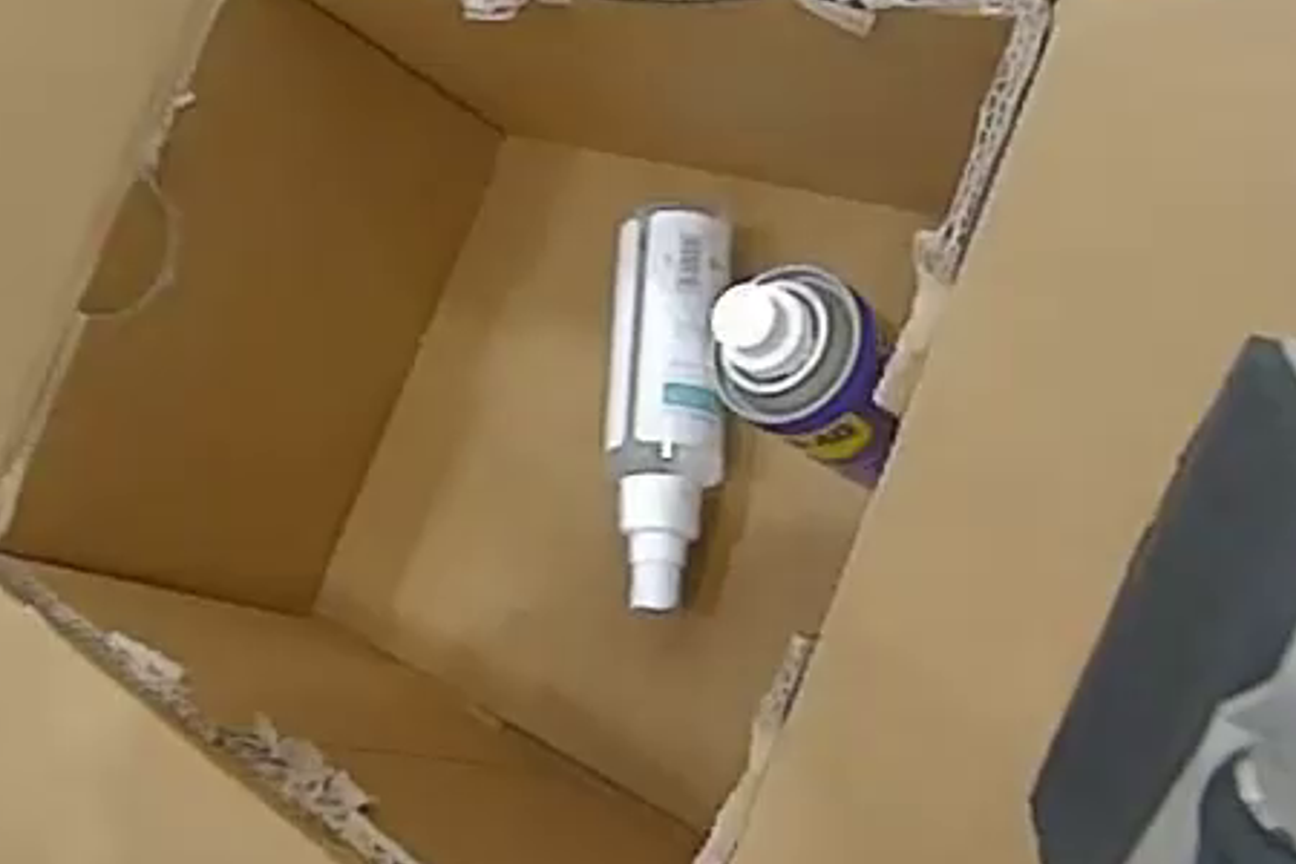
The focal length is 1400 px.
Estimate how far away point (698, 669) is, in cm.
45.3
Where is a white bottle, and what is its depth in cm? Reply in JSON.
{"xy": [655, 390], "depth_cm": 45.7}
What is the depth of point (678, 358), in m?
0.46
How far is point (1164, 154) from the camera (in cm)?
23.7
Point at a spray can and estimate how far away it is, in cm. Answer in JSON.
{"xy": [813, 367], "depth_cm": 39.5}
